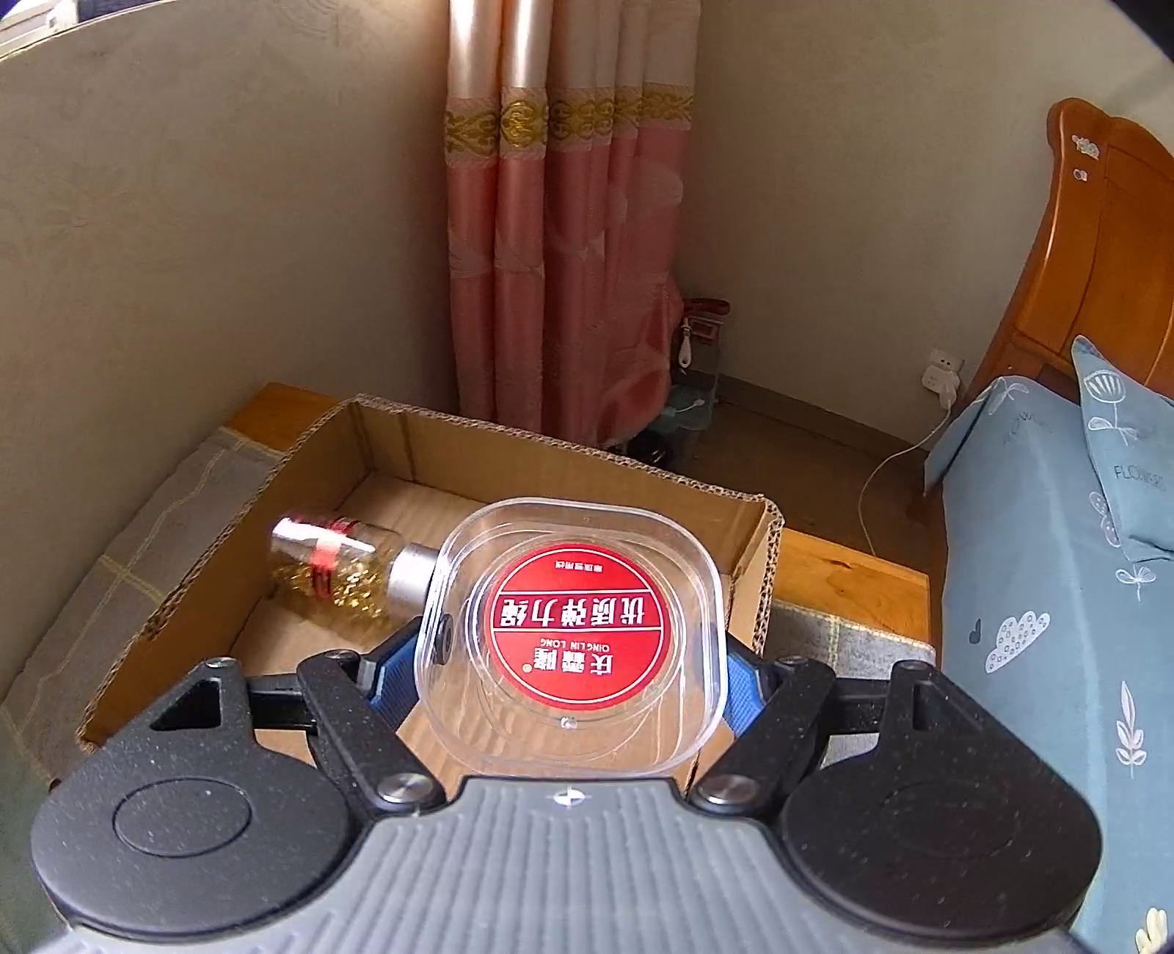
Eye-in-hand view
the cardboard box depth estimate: 13.2 inches
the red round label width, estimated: 1.6 inches
